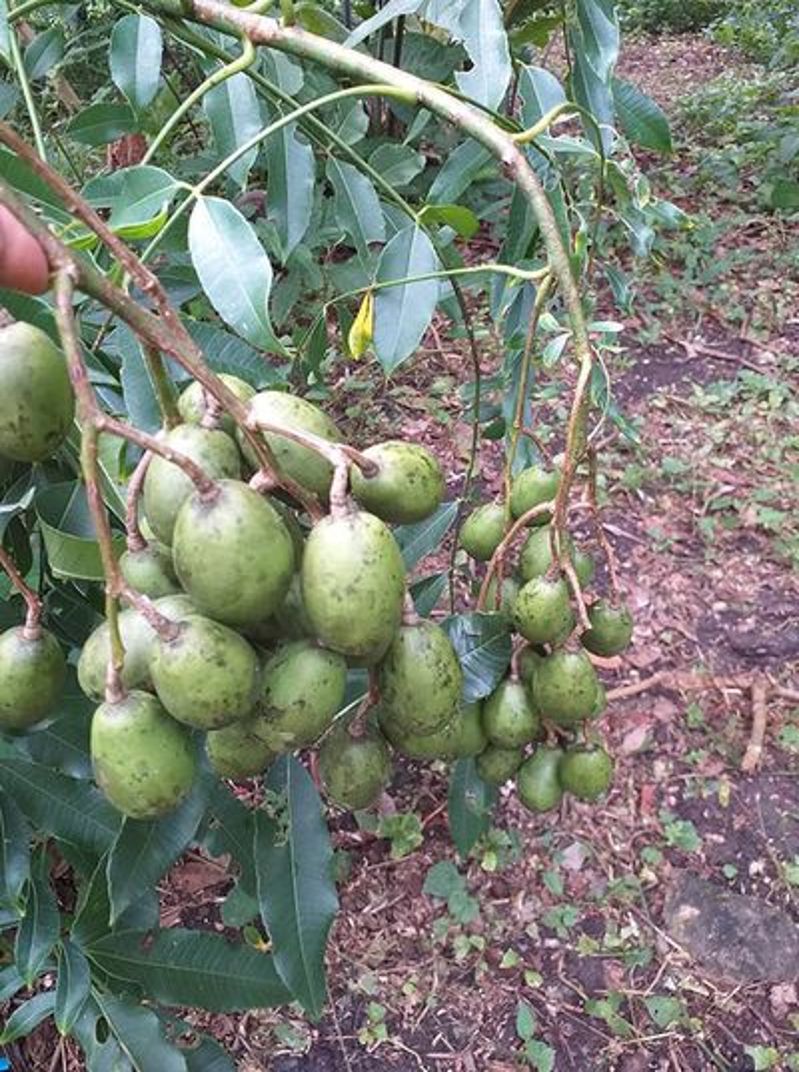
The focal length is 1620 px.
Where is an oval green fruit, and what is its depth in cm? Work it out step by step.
Pixel: (354, 583)
Edge pixels: (348, 516), (360, 655)
Size in pixels = sqrt((360 - 348)**2 + (655 - 516)**2) = 140 px
Real size ~ 5.9 cm
Distance from the camera = focal length * real size / size in pixels = 1620 * 5.9 / 140 = 68.3 cm
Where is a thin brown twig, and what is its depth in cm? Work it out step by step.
Pixel: (598, 522)
Edge pixels: (588, 450), (616, 601)
Size in pixels = sqrt((616 - 588)**2 + (601 - 450)**2) = 154 px
Real size ~ 8.3 cm
Distance from the camera = focal length * real size / size in pixels = 1620 * 8.3 / 154 = 87.3 cm
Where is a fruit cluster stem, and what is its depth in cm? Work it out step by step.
Pixel: (90, 474)
Edge pixels: (58, 250), (122, 693)
Size in pixels = sqrt((122 - 58)**2 + (693 - 250)**2) = 448 px
Real size ~ 17.5 cm
Distance from the camera = focal length * real size / size in pixels = 1620 * 17.5 / 448 = 63.3 cm
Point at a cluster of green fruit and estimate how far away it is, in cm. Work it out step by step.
Pixel: (546, 653)
Edge pixels: (526, 470), (558, 801)
Size in pixels = sqrt((558 - 526)**2 + (801 - 470)**2) = 333 px
Real size ~ 19.4 cm
Distance from the camera = focal length * real size / size in pixels = 1620 * 19.4 / 333 = 94.4 cm
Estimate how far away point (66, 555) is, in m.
0.829
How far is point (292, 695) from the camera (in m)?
0.702
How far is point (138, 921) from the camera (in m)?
1.132
